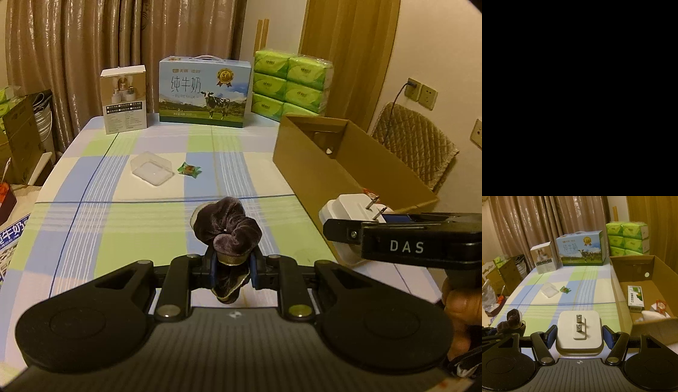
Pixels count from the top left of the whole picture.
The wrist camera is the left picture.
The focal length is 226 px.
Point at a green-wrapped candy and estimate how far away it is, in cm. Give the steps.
Position in the image: (189, 169)
Edge pixels: (179, 166), (199, 174)
Size in pixels = sqrt((199 - 179)^2 + (174 - 166)^2) = 22 px
Actual size: about 4.7 cm
Depth = focal length * actual size / size in pixels = 226 * 4.7 / 22 = 48.3 cm
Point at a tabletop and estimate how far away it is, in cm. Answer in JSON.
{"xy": [145, 229], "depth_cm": 36.0}
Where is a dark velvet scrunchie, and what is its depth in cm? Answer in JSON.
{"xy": [226, 226], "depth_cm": 14.5}
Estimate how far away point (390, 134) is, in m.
0.804
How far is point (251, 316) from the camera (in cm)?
5.9
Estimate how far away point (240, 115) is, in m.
0.679
